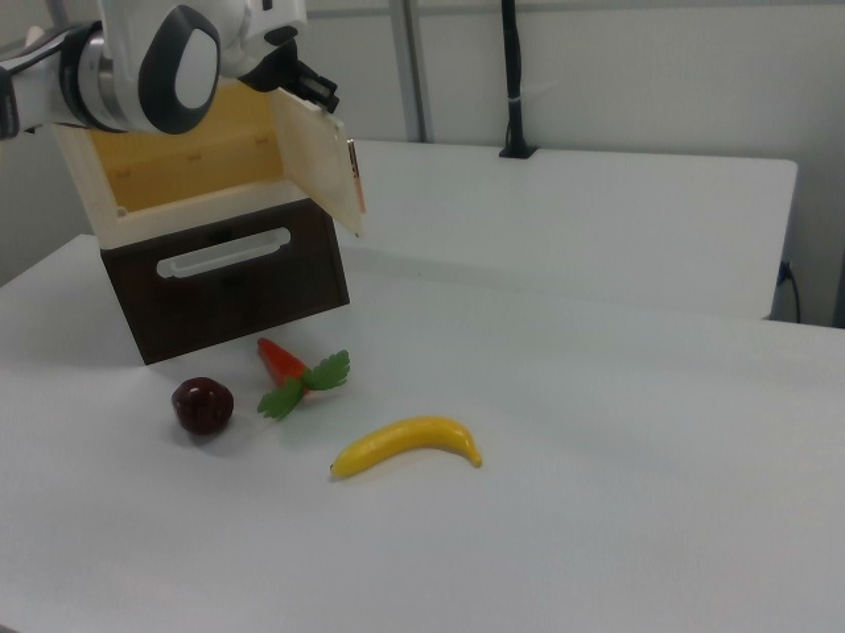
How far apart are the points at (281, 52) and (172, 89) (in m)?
0.179
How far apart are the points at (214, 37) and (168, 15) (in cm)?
4.8
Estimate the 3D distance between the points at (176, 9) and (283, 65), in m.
0.164
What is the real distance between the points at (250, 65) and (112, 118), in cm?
15.7
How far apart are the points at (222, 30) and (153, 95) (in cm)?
11.3
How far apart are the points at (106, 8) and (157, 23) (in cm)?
4.4
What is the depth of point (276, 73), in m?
0.864
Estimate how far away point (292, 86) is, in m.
0.916
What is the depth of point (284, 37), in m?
0.810
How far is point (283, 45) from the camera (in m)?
0.856
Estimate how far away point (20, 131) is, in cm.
72.6
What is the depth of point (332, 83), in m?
0.904
